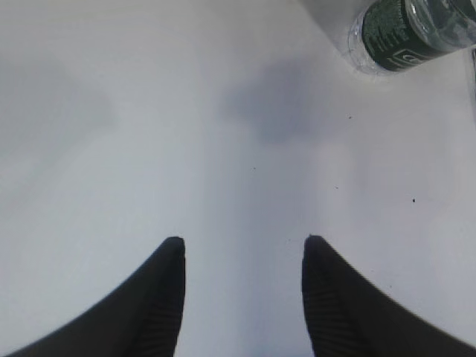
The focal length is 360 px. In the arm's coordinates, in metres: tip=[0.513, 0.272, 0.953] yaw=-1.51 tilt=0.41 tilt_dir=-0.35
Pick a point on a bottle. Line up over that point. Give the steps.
Bottle: pixel (397, 35)
Where the gripper would land: (203, 207)
Gap right in the image ≈ 0.124 m
Gap up in the image ≈ 0.122 m
Image right, in the arm's axes = (cos(yaw), sin(yaw)) = (cos(-1.51), sin(-1.51)) = (0.061, -0.998)
Image up, in the arm's axes = (-sin(yaw), cos(yaw)) = (0.998, 0.061)
Move = gap right × image right + gap up × image up = 0.124 × (0.061, -0.998) + 0.122 × (0.998, 0.061) = (0.129, -0.116) m
Goal = tip + move = (0.513, 0.272) + (0.129, -0.116) = (0.642, 0.156) m
Length of the move = √(0.129² + (-0.116)²) = 0.173 m
Lined up to begin with (within 0.02 m)? 0.173 ≥ 0.02, so no
